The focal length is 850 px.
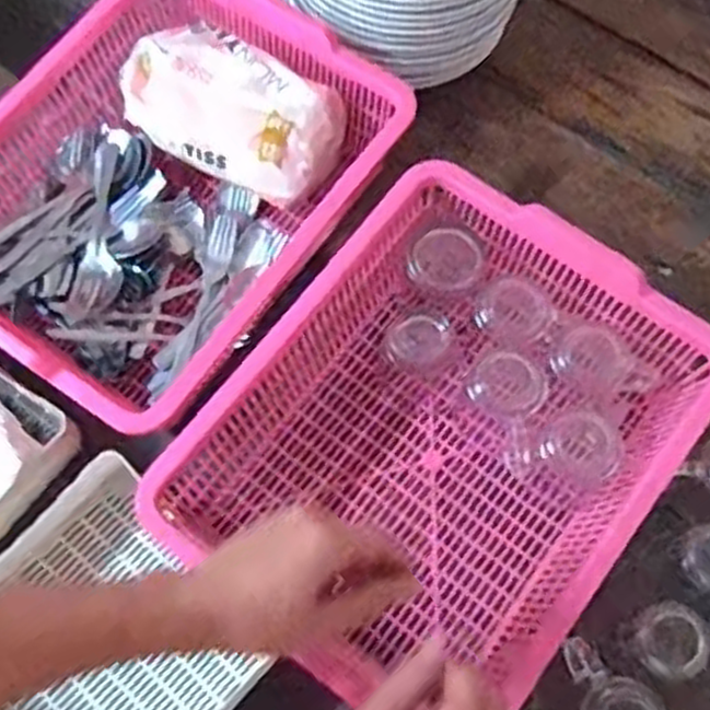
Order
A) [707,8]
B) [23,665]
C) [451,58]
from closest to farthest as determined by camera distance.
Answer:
[23,665] < [451,58] < [707,8]

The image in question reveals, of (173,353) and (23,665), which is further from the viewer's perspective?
(173,353)

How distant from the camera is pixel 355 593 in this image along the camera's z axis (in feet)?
1.654

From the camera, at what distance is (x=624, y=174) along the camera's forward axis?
856 millimetres

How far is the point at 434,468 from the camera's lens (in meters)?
0.735

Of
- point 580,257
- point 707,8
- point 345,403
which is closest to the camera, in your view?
point 580,257

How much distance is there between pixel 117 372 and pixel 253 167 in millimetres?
215

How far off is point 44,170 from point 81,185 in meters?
0.050

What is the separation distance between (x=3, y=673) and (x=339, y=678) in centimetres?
25.2

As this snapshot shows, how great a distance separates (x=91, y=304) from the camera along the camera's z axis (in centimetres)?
75.1

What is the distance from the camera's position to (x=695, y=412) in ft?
2.130

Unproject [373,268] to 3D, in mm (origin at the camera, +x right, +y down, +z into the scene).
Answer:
(16, -74, 738)

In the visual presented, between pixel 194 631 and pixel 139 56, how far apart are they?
1.742ft

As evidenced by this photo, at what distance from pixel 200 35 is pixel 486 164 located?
0.295 m

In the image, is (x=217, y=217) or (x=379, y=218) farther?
(x=217, y=217)

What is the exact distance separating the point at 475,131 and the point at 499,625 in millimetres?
466

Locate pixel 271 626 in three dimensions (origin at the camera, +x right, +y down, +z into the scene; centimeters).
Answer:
(-4.8, 15.6, 48.7)

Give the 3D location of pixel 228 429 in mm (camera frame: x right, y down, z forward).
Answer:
(-100, 59, 669)

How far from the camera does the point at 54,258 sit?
76.1 centimetres

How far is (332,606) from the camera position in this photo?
50.0 cm

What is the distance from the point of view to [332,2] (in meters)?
0.798

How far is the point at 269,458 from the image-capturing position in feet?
2.420

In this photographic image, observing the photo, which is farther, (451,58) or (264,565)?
(451,58)
